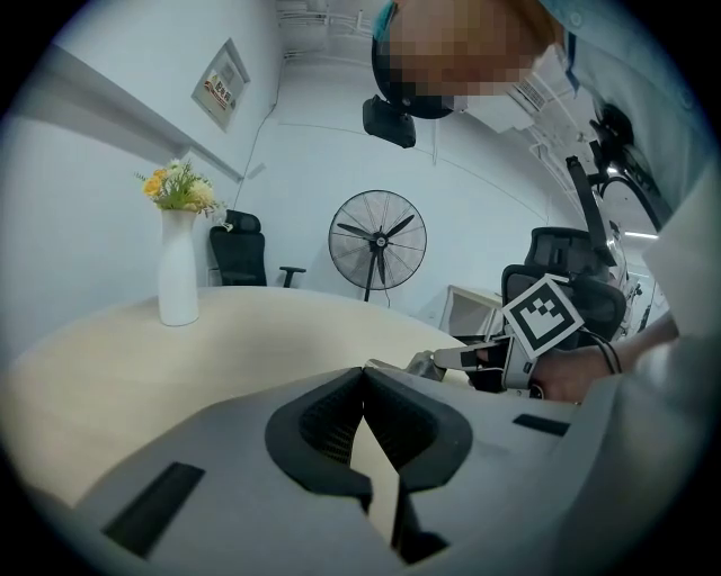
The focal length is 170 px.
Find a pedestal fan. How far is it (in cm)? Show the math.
Position in the image: (376, 234)
Opposite edges: (344, 203), (409, 276)
Span in the image = sqrt((409 - 344)^2 + (276 - 203)^2) = 98 px
Actual span ≈ 80.2 cm
Distance = focal length * actual span / span in the image = 170 * 80.2 / 98 = 139.1 cm
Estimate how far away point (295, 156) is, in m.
1.348
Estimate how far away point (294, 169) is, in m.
1.376
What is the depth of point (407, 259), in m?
1.397
